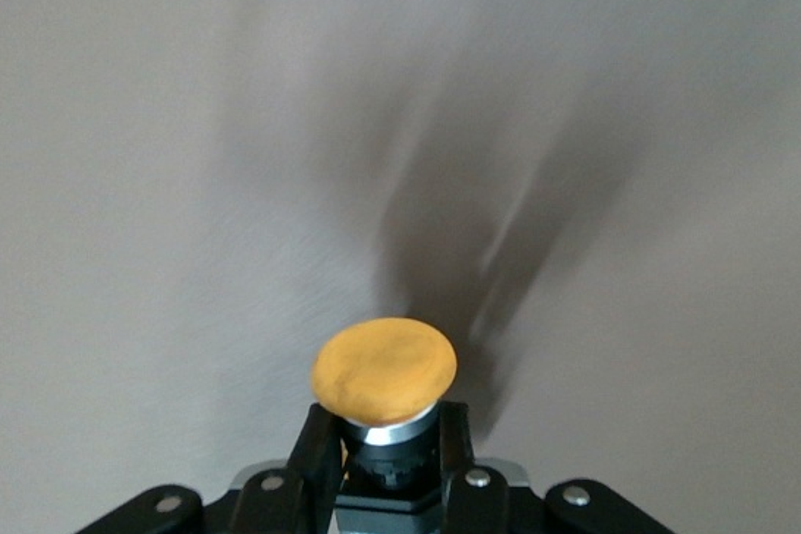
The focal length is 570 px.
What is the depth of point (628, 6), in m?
0.156
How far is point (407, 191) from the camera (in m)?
0.178
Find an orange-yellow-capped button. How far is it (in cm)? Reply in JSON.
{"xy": [382, 370], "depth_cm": 14.7}
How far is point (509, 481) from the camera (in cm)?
12.7
